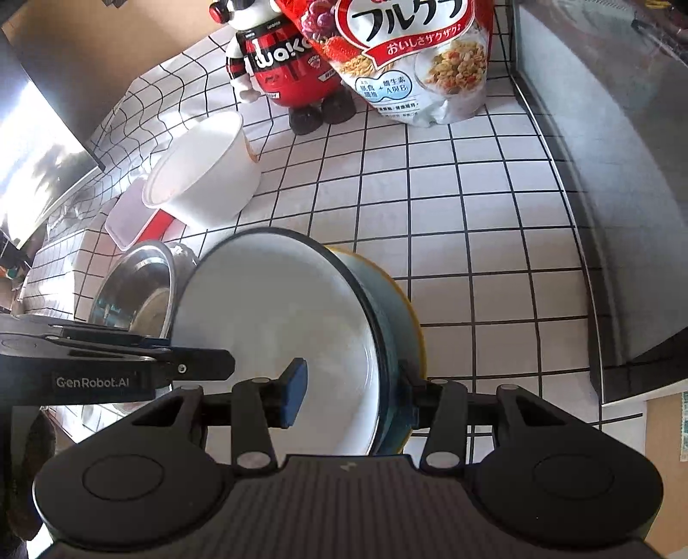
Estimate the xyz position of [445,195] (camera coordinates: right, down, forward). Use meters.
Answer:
(0.086, -0.083, 0.267)

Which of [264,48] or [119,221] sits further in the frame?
[119,221]

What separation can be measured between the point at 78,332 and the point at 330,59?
31.6cm

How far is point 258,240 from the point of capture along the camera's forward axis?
145 millimetres

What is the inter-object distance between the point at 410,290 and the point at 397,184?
0.361 ft

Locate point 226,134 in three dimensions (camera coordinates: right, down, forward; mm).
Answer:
(-148, -188, 339)

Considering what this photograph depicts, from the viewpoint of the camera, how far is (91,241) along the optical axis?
16.70 inches

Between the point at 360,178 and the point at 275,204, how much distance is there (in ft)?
0.311

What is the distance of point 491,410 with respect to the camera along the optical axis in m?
0.079

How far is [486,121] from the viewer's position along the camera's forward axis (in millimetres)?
289

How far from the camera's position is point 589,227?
6.84 inches

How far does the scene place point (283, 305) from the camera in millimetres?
161

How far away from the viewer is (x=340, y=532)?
0.039 m

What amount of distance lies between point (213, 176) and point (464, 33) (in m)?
0.282

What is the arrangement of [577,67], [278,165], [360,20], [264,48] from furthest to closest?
1. [278,165]
2. [264,48]
3. [360,20]
4. [577,67]

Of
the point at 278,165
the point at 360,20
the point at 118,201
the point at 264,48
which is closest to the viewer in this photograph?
the point at 360,20

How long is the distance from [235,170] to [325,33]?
0.544 ft

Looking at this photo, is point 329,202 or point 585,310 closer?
point 585,310

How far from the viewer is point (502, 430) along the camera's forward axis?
6.8cm

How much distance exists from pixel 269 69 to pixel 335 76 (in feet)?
0.245

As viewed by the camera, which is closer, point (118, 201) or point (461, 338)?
point (461, 338)

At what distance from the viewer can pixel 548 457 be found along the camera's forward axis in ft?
0.165

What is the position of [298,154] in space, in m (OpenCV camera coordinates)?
(-0.060, -0.162, 0.359)
